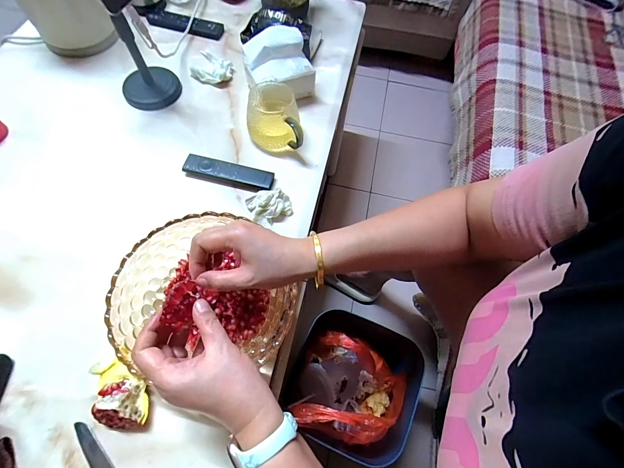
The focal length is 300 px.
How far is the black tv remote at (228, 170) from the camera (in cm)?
53.3
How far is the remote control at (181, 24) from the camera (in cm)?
68.3
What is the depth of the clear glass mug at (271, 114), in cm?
54.9
